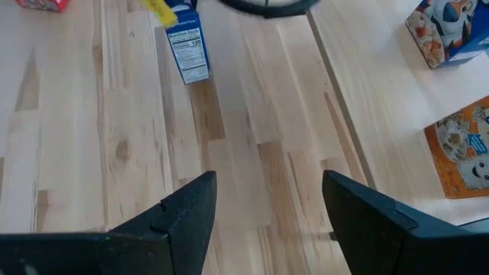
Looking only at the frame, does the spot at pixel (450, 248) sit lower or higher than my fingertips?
lower

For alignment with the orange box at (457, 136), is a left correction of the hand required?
nope

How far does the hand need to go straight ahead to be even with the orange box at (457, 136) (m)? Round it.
0.11

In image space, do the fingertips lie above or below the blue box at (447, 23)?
below

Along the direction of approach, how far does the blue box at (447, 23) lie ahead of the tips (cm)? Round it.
18

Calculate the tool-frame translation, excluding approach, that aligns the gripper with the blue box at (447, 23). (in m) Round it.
right: 0.19 / up: 0.08

